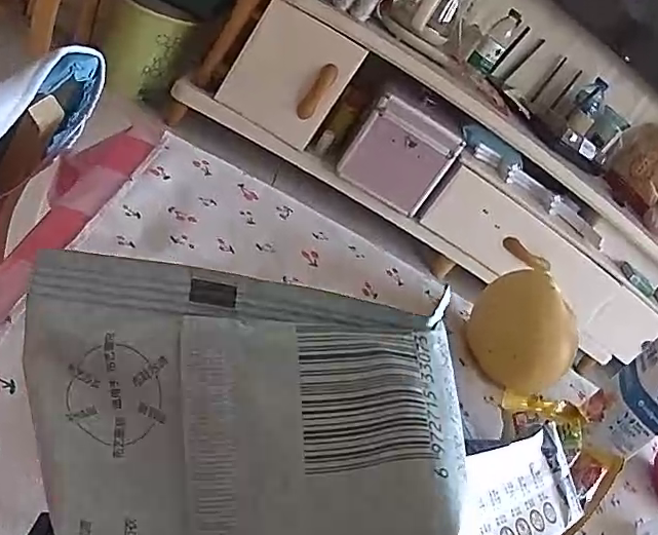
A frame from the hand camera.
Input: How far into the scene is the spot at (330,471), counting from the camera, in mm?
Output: Estimated at 99 mm.
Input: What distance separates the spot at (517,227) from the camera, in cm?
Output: Estimated at 148.8 cm.
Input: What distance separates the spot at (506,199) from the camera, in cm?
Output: The camera is 145.8 cm from the spot at (506,199).
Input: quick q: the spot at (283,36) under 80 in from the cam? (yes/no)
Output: yes
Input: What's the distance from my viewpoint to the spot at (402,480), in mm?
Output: It's 100 mm away.
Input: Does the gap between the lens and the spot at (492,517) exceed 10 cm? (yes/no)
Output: yes
